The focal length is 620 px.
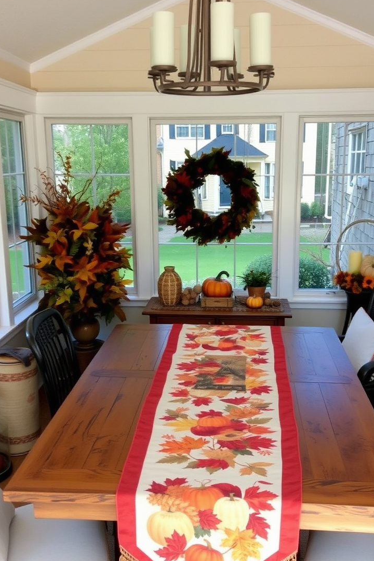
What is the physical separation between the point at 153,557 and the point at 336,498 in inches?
22.4

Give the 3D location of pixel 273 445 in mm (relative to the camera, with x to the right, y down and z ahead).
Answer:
(292, 557, 2060)

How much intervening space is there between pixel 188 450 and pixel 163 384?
594 millimetres

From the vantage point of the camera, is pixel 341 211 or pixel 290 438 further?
pixel 341 211

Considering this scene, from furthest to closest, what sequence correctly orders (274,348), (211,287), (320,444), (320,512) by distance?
(211,287), (274,348), (320,444), (320,512)

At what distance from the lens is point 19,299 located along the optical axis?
15.3 ft

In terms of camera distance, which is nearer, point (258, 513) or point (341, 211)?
point (258, 513)

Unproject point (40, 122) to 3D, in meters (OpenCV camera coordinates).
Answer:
(-1.13, -1.21, 4.90)

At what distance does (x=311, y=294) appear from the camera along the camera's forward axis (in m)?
5.11

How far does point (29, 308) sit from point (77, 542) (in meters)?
2.86

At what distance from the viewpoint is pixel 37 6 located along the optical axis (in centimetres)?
372

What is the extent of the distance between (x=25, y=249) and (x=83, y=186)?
2.38 ft

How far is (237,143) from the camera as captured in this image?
4.99 meters

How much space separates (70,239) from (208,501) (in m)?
2.78

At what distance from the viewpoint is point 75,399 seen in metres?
2.51

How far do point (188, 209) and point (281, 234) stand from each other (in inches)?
33.8

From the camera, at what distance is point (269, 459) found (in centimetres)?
197

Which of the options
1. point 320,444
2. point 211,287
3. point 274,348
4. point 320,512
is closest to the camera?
point 320,512

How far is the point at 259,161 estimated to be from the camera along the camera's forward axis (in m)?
4.98

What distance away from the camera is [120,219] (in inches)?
203

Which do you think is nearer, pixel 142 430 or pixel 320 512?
pixel 320 512

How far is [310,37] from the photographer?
4689 millimetres

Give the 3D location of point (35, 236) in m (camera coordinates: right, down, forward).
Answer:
(-1.04, -0.30, 4.31)
